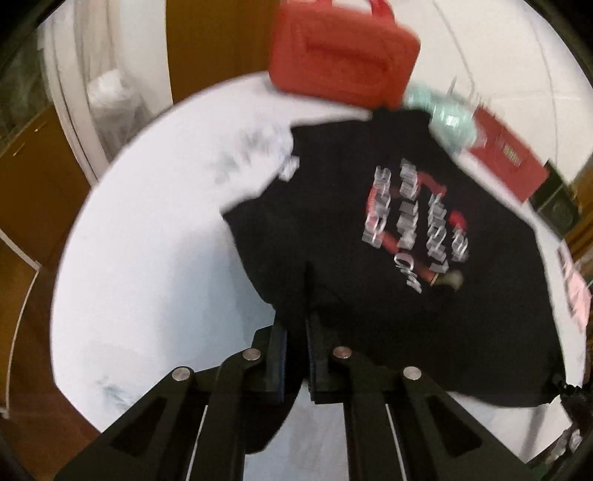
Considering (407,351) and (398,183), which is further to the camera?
(398,183)

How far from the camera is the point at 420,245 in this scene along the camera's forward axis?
0.177 metres

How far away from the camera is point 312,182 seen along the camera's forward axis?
0.713 ft

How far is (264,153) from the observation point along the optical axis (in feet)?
0.874

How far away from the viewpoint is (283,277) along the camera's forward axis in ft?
0.384

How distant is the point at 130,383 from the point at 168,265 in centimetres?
10.5

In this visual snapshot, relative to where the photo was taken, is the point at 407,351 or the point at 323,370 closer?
the point at 323,370

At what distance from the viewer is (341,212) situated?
187 millimetres

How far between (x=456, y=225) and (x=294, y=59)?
0.394 metres

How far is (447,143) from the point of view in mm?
401

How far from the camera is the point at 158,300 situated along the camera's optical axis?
0.511ft

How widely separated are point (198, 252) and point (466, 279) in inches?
9.55

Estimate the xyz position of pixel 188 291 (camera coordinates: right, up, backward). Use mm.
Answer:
(-84, -32, -165)

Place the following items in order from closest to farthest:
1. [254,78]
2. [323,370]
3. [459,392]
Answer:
1. [323,370]
2. [459,392]
3. [254,78]

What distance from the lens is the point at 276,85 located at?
0.375 m

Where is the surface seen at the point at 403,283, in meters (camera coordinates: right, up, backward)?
(0.080, -0.024, -0.155)

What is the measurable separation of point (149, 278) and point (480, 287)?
0.993 feet

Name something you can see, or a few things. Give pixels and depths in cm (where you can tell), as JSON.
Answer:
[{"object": "red box", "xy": [508, 159]}, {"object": "red case", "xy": [341, 56]}, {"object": "black T-shirt", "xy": [334, 207], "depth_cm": 19.0}]
